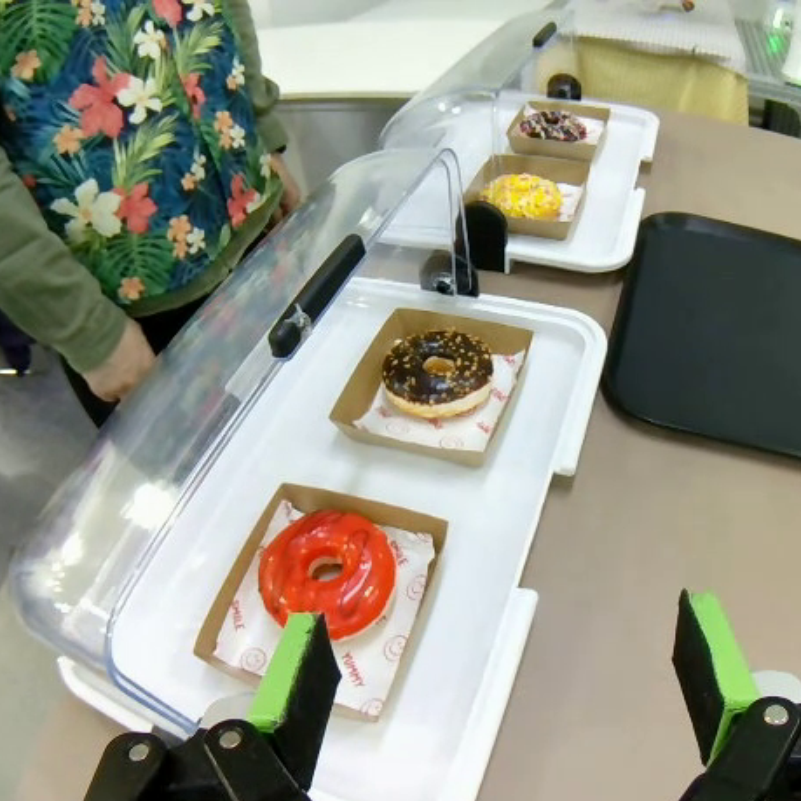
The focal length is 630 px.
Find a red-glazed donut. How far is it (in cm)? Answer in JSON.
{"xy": [321, 540], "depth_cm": 40.7}
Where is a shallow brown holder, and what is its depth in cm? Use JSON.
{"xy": [503, 339], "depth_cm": 55.5}
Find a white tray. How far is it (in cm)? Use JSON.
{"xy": [398, 775], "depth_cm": 33.7}
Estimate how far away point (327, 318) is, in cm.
61.4
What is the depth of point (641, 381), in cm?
53.6
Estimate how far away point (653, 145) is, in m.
0.787
